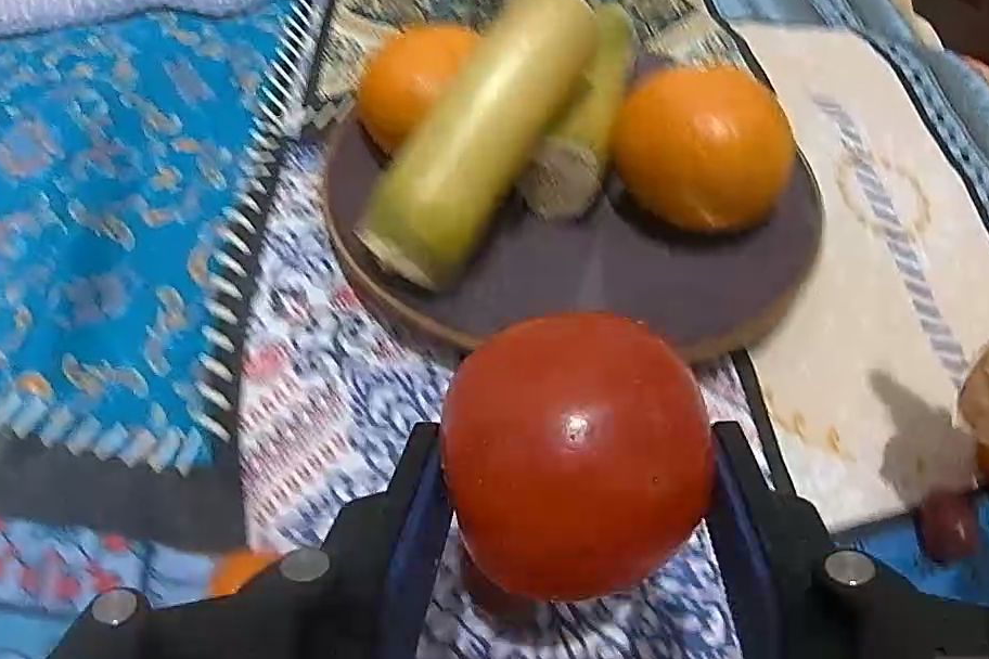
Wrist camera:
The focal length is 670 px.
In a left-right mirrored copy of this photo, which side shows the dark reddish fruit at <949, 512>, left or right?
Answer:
left
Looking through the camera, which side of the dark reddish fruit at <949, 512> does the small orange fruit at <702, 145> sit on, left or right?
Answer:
left
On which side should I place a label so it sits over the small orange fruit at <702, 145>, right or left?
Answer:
right
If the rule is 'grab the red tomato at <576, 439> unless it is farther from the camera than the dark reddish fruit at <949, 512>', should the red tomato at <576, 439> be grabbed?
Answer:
yes
